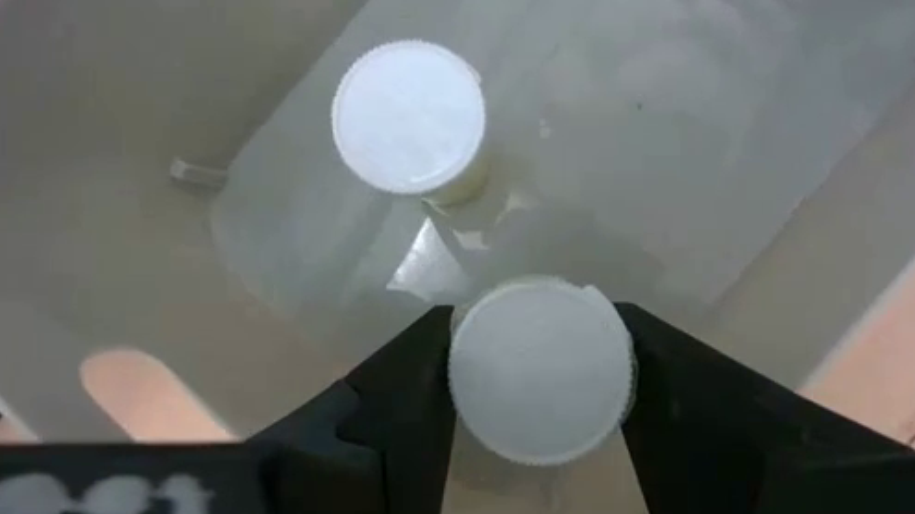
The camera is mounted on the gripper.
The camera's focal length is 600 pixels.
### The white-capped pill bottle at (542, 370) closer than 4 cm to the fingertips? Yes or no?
Yes

